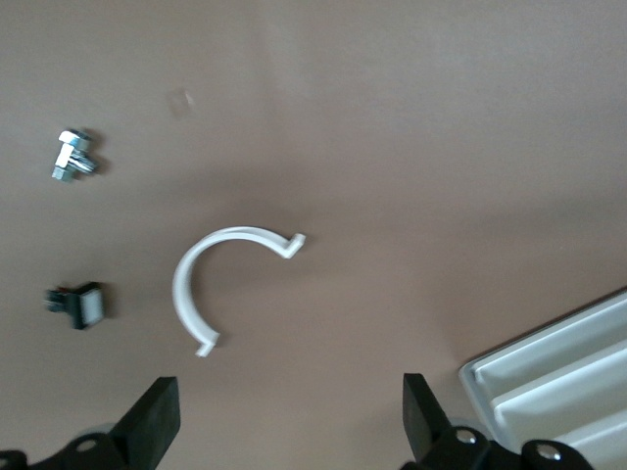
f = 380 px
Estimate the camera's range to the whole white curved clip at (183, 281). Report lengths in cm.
44.7 centimetres

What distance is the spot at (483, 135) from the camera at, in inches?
15.8 inches

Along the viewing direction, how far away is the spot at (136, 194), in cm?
42.9 centimetres

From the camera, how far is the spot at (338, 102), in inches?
15.6 inches

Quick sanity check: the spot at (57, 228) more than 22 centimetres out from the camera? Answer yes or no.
Yes

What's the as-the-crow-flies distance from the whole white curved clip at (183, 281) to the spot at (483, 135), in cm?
37.3 centimetres

